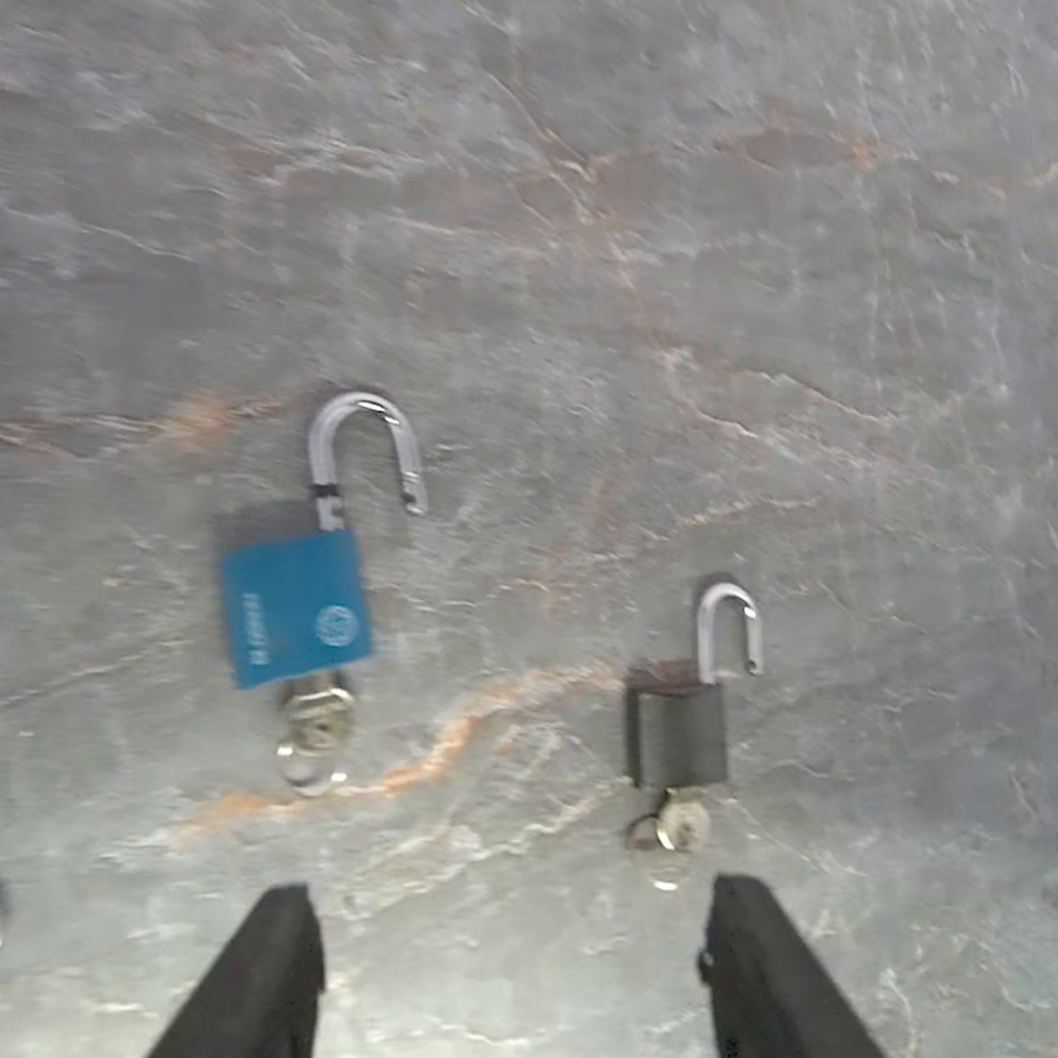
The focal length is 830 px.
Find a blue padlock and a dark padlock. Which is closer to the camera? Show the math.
Blue padlock: at (298, 601), depth ≈ 22.3 cm
Dark padlock: at (675, 713), depth ≈ 26.4 cm
Compare the depths: 22.3 < 26.4
Answer: blue padlock
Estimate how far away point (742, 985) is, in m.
0.081
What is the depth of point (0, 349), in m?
0.221
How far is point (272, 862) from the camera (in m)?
0.225
